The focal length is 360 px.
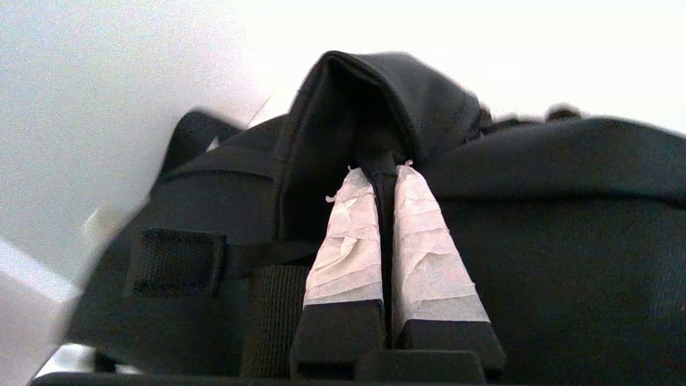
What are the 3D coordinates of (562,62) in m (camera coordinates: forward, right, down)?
(0.350, 0.215, -0.128)

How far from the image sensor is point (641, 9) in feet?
1.25

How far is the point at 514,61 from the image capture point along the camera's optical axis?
0.36 metres

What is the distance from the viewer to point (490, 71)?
358 mm

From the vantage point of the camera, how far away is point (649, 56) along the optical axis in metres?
0.33

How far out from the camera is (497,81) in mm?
347

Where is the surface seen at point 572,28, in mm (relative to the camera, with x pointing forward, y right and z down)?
(380, 244, -175)

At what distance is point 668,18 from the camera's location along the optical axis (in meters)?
0.36

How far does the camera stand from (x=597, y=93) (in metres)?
0.32

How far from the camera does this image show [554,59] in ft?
1.16

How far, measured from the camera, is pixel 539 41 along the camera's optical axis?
376 millimetres

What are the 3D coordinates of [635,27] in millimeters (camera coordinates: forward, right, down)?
(362, 297, -168)
